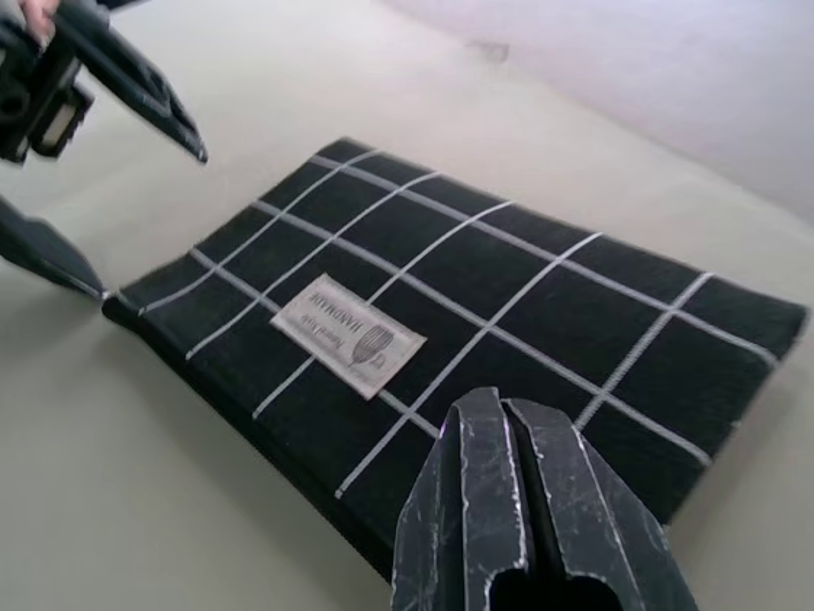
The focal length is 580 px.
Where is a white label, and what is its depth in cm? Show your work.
Position in the image: (344, 333)
Opposite edges: (323, 361), (367, 305)
Apparent span = √((367 − 323)² + (361 − 305)²) = 71 px
Actual span ≈ 2.3 cm
Depth = focal length × actual span / apparent span = 580 × 2.3 / 71 = 18.8 cm
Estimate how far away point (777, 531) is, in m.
0.141
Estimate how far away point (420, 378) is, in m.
0.163
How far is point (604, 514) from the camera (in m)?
0.064
